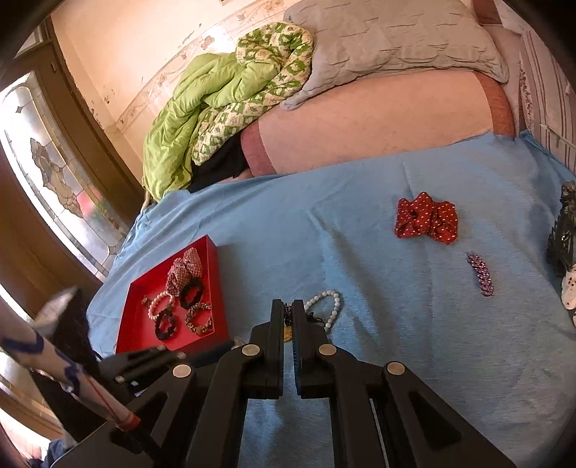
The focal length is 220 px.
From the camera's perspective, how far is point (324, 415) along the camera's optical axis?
0.526 ft

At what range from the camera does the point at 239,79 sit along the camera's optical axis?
47.9cm

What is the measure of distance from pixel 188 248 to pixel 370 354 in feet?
1.260

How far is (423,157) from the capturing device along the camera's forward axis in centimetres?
37.8

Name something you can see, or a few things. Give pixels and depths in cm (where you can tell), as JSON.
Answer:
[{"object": "red polka-dot scrunchie", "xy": [427, 218], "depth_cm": 22.9}, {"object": "green quilt", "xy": [201, 108], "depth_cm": 62.0}, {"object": "purple hair clip", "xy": [480, 273]}]

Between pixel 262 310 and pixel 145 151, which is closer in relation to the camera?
pixel 262 310

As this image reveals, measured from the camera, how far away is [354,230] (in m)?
0.316

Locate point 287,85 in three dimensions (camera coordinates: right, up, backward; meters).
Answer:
(0.009, 0.412, -0.450)

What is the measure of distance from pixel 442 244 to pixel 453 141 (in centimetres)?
35.5

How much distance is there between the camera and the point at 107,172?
2.957 feet

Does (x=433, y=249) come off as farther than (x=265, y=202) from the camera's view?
No

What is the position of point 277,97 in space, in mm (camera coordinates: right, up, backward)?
(-18, 398, -483)

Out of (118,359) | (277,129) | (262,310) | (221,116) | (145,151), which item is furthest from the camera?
(145,151)

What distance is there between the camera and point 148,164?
2.366 ft

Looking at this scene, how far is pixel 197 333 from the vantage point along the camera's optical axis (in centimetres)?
28.9

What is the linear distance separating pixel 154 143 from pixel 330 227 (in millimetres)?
739

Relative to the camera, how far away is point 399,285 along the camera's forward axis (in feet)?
0.742

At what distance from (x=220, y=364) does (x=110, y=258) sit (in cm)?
126.2
